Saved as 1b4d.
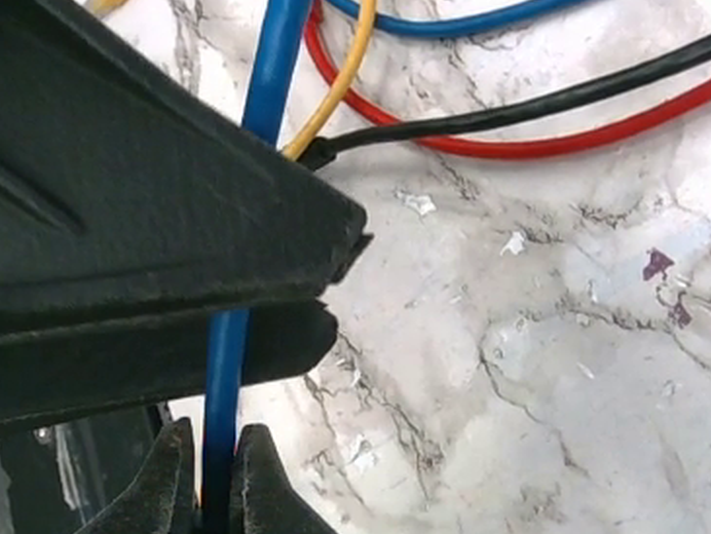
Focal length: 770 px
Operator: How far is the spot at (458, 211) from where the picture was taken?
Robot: ~28.5 centimetres
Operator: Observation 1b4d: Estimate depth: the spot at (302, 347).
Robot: ~13.3 centimetres
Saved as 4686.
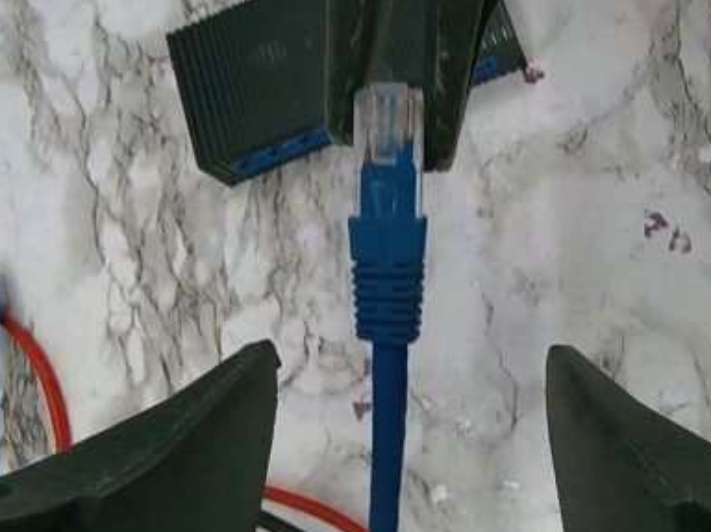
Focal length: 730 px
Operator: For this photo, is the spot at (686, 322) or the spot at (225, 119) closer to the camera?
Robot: the spot at (686, 322)
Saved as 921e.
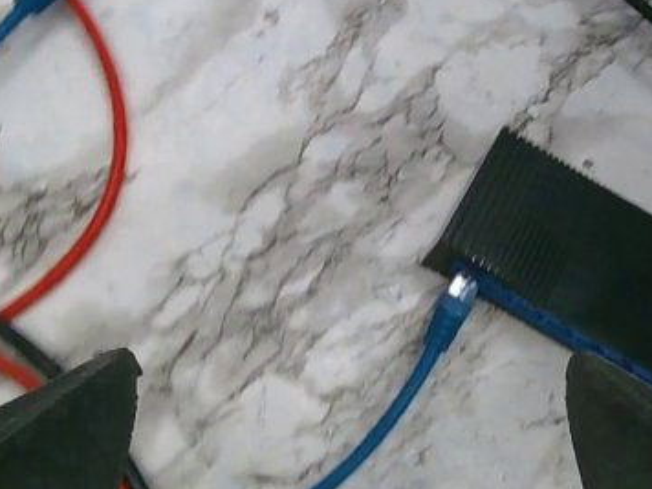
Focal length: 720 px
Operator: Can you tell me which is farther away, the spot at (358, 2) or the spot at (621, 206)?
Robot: the spot at (358, 2)
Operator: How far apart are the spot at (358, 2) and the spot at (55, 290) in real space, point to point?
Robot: ~19.7 centimetres
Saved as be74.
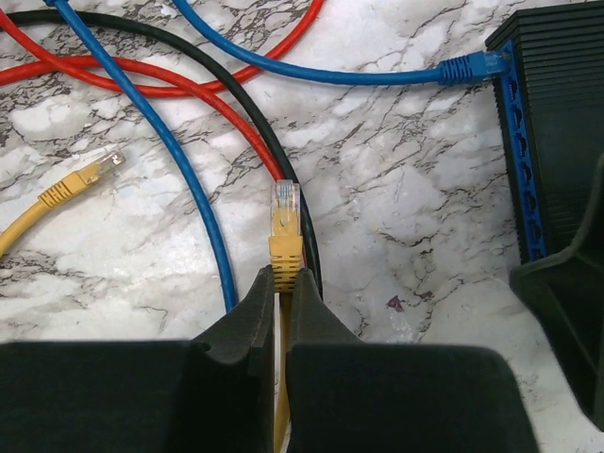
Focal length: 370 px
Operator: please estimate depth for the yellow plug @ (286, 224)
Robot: ~14.5 centimetres
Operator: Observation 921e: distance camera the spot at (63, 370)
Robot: ~26.9 centimetres
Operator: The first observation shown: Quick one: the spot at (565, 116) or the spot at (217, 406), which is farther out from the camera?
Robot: the spot at (565, 116)
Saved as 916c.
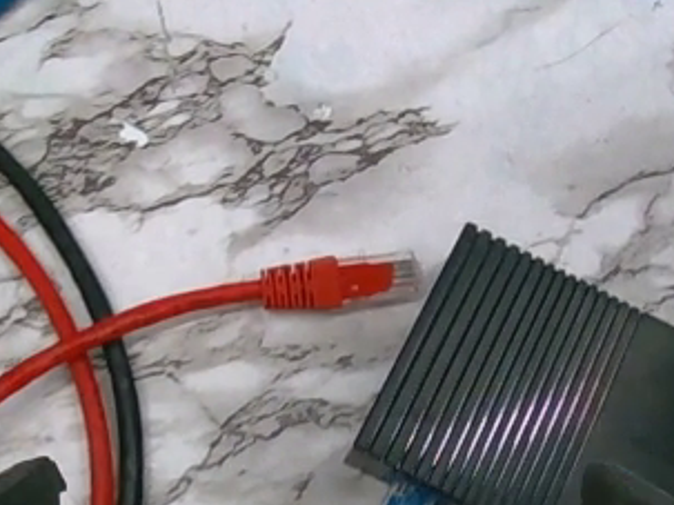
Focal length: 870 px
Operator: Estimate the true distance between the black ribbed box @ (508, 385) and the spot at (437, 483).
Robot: ~3.0 centimetres
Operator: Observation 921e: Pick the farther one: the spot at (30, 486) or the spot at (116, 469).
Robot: the spot at (116, 469)
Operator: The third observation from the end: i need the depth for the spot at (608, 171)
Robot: ~34.0 centimetres
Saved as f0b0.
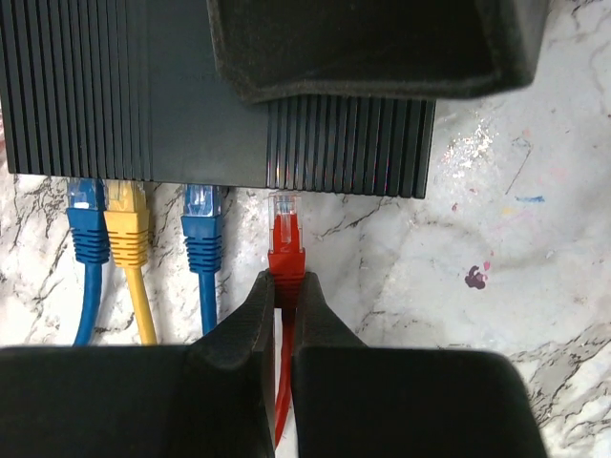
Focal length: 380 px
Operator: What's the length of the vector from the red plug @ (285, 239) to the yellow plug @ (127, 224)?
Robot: ~5.8 centimetres
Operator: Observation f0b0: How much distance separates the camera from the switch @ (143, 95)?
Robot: ~11.8 centimetres
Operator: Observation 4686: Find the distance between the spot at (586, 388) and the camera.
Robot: ~11.3 centimetres
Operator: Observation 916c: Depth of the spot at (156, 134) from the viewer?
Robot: ~26.1 centimetres
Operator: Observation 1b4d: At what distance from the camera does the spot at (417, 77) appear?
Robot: ~30.7 centimetres
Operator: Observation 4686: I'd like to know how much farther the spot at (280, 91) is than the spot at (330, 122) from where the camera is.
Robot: ~17.1 centimetres
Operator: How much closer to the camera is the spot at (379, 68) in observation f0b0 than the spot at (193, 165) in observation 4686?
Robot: 27.6 centimetres
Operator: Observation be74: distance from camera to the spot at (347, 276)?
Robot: ~19.3 centimetres
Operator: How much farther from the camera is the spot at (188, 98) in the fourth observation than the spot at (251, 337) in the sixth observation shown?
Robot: 11.1 centimetres
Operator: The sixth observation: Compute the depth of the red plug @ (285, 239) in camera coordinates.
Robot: ~13.6 centimetres
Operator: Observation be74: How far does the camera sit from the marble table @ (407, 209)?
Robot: ~19.5 centimetres
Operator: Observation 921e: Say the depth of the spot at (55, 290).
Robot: ~28.6 centimetres
